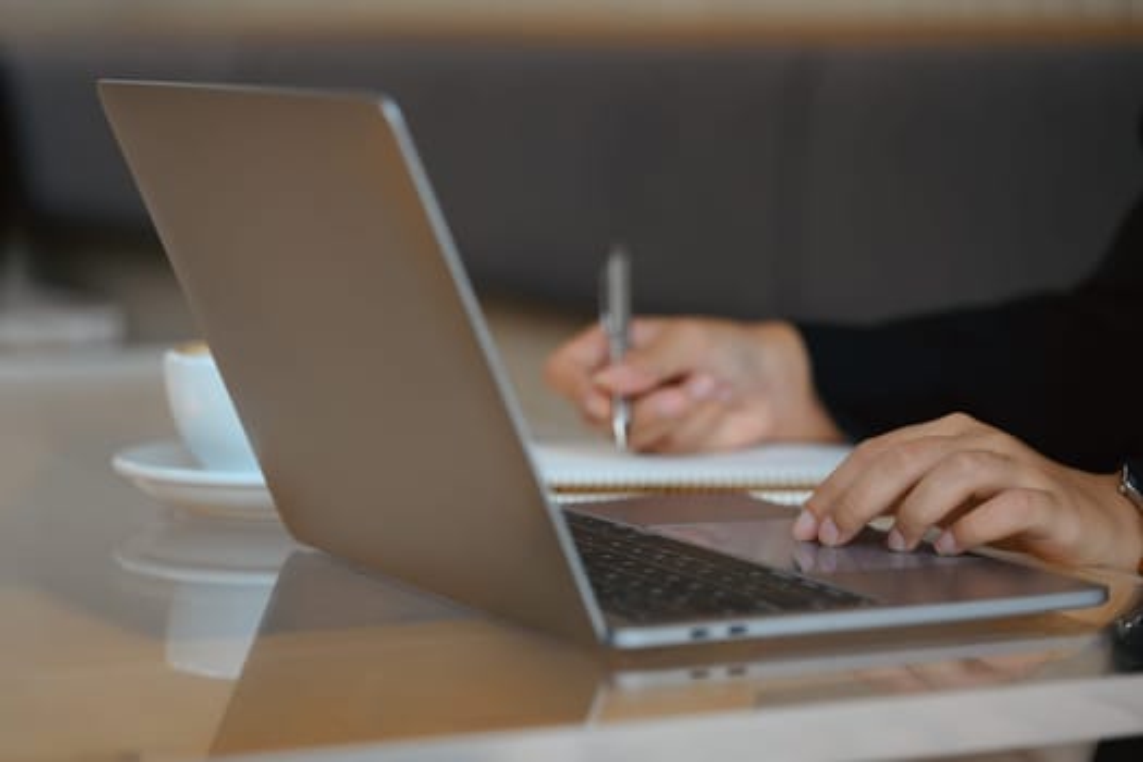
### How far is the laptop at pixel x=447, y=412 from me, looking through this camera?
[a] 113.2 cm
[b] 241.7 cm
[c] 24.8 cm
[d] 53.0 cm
[a] 113.2 cm

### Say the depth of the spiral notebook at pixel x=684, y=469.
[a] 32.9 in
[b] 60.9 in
[b] 60.9 in

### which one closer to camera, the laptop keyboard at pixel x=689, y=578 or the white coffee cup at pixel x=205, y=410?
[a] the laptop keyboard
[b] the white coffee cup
[a] the laptop keyboard

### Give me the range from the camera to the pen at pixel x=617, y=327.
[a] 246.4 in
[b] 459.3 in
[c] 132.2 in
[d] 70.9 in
[d] 70.9 in

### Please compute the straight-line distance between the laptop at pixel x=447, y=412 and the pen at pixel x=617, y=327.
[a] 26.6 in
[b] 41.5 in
[a] 26.6 in

